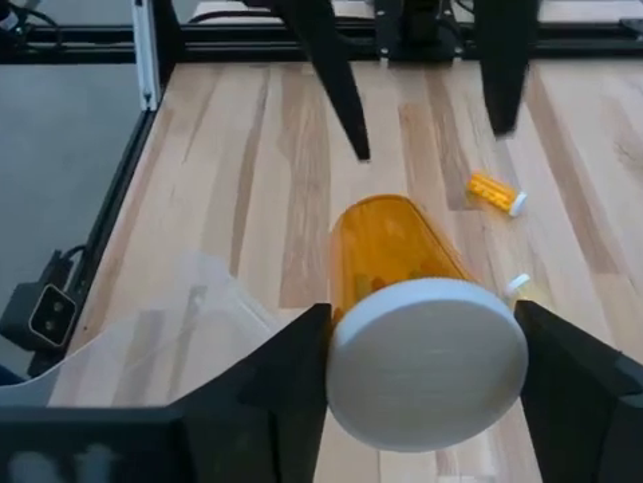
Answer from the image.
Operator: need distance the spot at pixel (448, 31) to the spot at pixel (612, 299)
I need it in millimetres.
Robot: 475 mm
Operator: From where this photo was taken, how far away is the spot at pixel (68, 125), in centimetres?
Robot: 168.6 cm
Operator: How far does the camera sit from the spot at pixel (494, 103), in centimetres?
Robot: 14.3 cm
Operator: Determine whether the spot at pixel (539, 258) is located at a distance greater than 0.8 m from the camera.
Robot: No
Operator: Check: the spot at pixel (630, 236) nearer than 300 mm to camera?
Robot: No
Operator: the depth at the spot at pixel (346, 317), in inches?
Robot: 3.6 in
